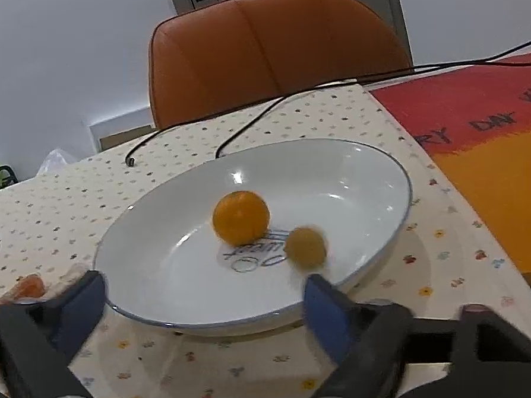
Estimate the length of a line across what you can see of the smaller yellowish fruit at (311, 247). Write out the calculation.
Real span ≈ 2.5 cm
Edge pixels: (285, 253), (326, 245)
Apparent span = √((326 - 285)² + (253 - 245)²) = 42 px
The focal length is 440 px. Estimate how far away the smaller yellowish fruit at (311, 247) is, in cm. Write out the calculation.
Distance = focal length · real span / apparent span = 440 · 2.5 / 42 = 26.2 cm
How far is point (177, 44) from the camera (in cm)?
72.9
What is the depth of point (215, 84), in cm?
73.4
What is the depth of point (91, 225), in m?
0.437
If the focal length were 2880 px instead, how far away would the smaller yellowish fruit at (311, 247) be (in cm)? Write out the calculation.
Distance = focal length · real span / apparent span = 2880 · 2.5 / 42 = 171.4 cm
